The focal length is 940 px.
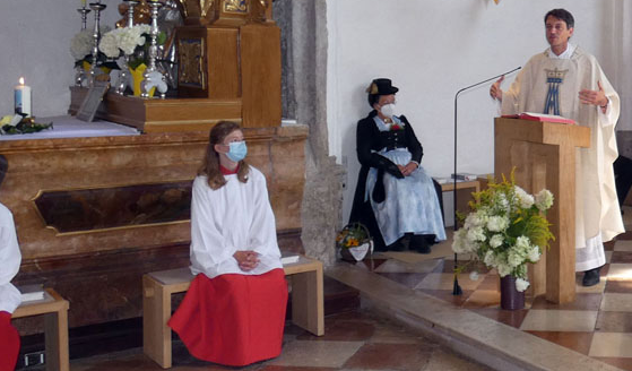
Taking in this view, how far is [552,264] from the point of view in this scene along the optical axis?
574cm

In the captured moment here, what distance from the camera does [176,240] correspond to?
587cm

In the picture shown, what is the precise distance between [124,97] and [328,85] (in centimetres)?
182

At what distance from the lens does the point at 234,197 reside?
5301 mm

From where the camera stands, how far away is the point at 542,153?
18.7 ft

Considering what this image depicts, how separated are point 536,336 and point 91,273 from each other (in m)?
2.57

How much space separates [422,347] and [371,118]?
2698mm

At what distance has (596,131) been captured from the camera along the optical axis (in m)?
5.97

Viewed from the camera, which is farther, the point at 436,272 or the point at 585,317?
the point at 436,272

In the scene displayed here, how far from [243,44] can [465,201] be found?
10.4 ft

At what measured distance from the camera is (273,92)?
6173 mm

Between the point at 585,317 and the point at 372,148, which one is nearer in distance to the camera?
the point at 585,317

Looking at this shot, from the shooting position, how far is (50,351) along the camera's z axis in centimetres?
506

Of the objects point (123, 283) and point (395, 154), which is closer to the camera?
point (123, 283)

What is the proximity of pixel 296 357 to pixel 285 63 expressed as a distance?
252cm

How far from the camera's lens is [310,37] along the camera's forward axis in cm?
689

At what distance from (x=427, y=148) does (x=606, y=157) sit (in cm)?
267

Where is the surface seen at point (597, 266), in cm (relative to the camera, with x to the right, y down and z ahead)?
(185, 53, 609)

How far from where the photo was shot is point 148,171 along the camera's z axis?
568 cm

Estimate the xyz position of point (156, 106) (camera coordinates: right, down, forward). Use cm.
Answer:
(-94, -46, 562)

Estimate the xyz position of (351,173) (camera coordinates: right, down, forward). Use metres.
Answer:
(0.30, -0.10, 7.95)
